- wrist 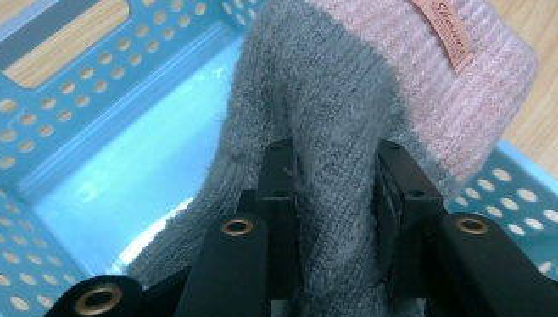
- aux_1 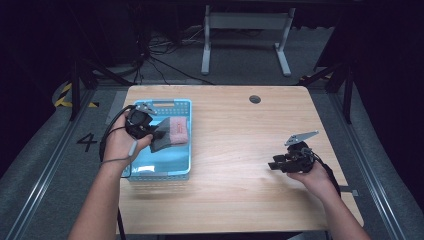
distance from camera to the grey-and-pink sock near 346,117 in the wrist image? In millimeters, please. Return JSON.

{"answer_mm": 100}

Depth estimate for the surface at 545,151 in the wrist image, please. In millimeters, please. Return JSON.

{"answer_mm": 246}

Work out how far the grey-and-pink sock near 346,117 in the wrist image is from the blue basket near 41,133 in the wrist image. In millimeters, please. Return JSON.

{"answer_mm": 235}

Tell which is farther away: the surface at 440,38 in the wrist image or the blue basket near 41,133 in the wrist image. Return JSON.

{"answer": "blue basket near 41,133 in the wrist image"}

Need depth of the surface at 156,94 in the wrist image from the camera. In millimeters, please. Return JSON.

{"answer_mm": 287}

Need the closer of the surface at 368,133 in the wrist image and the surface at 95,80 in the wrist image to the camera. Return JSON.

{"answer": "surface at 368,133 in the wrist image"}

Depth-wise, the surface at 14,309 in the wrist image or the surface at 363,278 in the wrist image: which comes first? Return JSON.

{"answer": "surface at 363,278 in the wrist image"}

